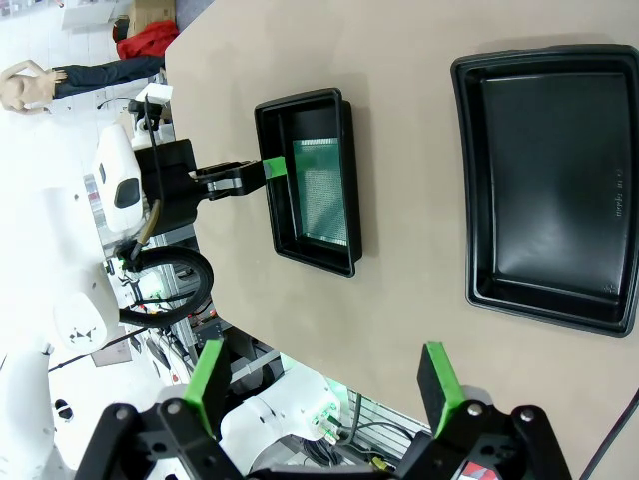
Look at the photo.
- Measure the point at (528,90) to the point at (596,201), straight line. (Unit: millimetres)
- 91mm or so.
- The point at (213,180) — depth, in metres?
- 0.341m.
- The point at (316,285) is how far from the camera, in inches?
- Around 18.2in.
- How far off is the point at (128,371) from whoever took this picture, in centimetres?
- 268.2cm from the camera.
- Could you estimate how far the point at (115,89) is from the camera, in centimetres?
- 260.7cm, roughly.
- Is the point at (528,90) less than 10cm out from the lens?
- no
